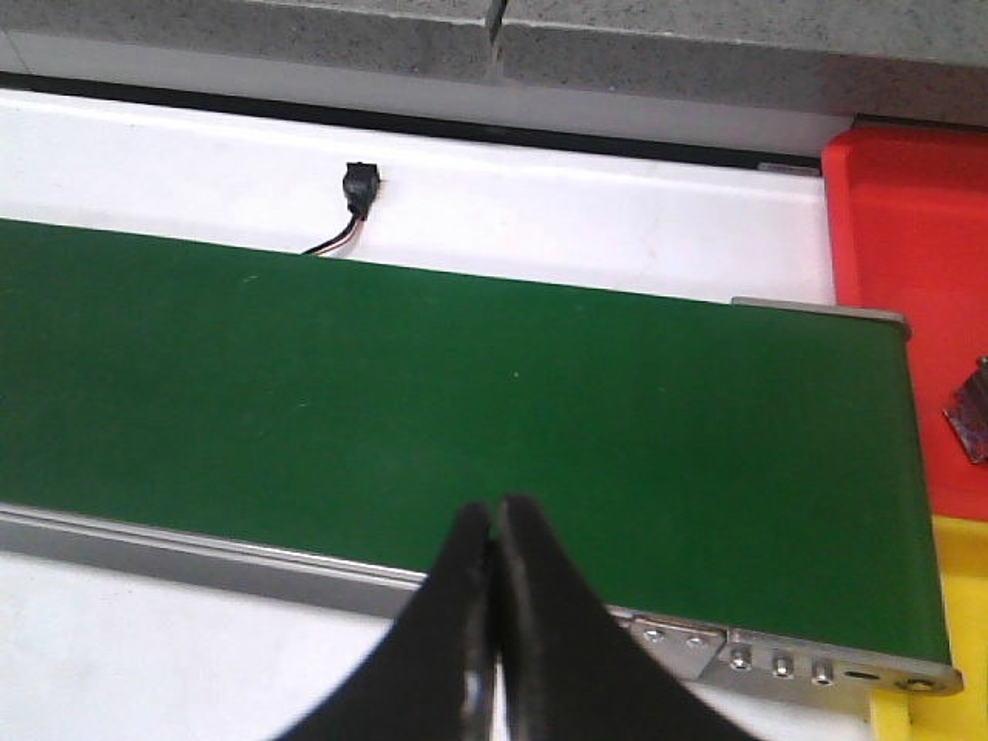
For someone behind the camera facing the same way, is the red tray at (x=910, y=292) on their right-hand side?
yes
Mirror this picture across its horizontal midline: is the red tray at (x=910, y=292) now left or right of centre?
right
